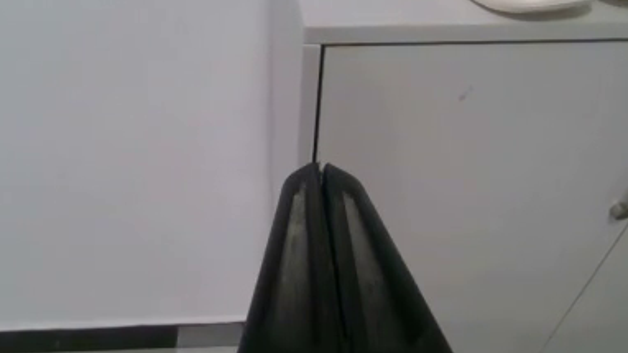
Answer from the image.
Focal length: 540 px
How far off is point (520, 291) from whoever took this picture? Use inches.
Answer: 15.6
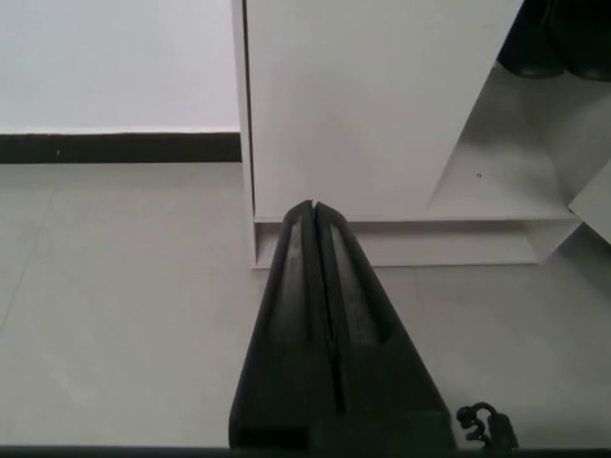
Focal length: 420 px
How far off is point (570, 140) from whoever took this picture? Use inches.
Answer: 21.6
